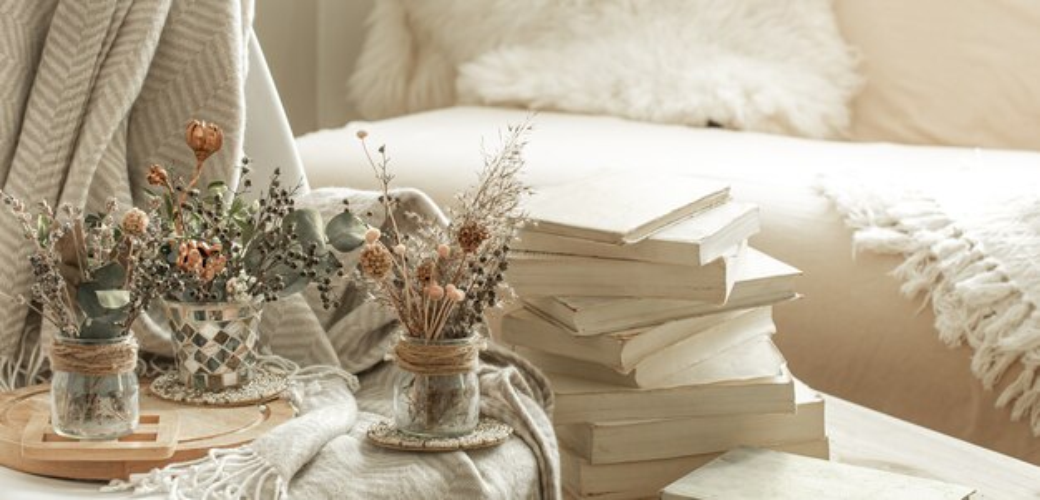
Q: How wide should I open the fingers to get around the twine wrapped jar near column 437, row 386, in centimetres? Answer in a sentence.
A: The true width of the twine wrapped jar near column 437, row 386 is 7.4 cm.
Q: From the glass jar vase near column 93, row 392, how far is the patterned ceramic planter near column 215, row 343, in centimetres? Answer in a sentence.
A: The glass jar vase near column 93, row 392 and the patterned ceramic planter near column 215, row 343 are 17.3 cm apart.
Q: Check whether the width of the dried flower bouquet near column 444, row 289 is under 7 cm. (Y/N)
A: N.
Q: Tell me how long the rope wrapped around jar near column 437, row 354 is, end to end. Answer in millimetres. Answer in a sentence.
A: Lengthwise, the rope wrapped around jar near column 437, row 354 comes in at around 75 mm.
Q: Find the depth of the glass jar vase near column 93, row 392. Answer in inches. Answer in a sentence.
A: The distance between the lens and the glass jar vase near column 93, row 392 is 77.7 in.
